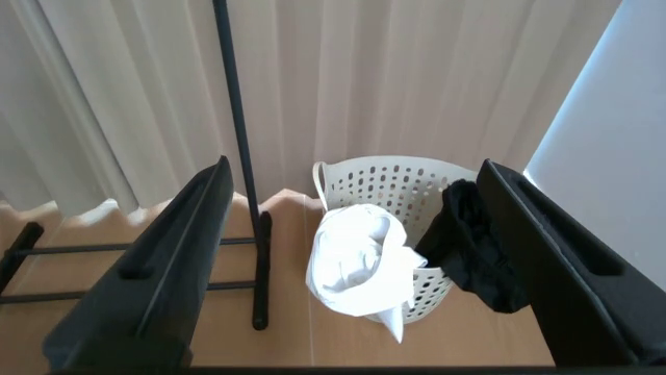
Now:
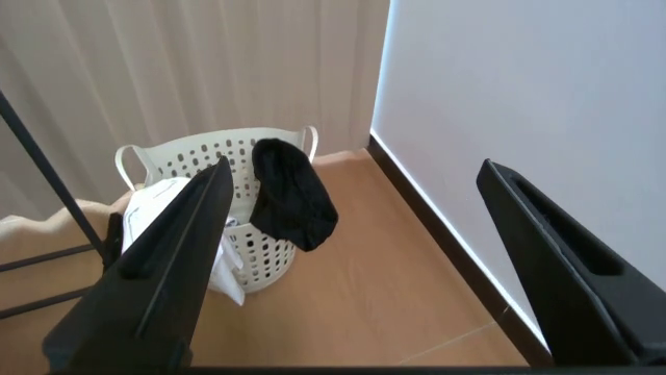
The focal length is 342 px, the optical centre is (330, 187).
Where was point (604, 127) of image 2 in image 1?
out of view
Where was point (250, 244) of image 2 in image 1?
[425, 285]
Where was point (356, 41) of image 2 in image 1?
[542, 81]
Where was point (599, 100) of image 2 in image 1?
out of view
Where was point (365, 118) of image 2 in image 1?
[522, 159]
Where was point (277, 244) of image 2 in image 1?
[445, 288]
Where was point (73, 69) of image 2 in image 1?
[270, 78]
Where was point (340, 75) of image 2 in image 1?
[512, 114]
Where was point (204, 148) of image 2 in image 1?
[372, 170]
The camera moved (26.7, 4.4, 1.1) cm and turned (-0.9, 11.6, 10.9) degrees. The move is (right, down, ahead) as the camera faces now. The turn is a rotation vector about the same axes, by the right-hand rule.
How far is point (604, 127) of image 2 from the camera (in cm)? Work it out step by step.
Same point in image 1: out of view, so can't triangulate
Depth ≈ 56.5 cm
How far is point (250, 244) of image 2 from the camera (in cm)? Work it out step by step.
Same point in image 1: (425, 285)
Lens distortion: small
With the camera's turn undone = (425, 285) rotated by (0.9, -11.6, -10.9) degrees = (369, 263)
Shift in x = 369 − 250 = 119 px
Pixels from centre = 369 − 330 = 39 px
Depth = (focal length × move right − pixels from centre × move ahead) / shift = (342 × 26.7 − 39 × 1.1) / 119 = (9131.4 − 42.9) / 119 = 9088.5 / 119 = 76.4 cm
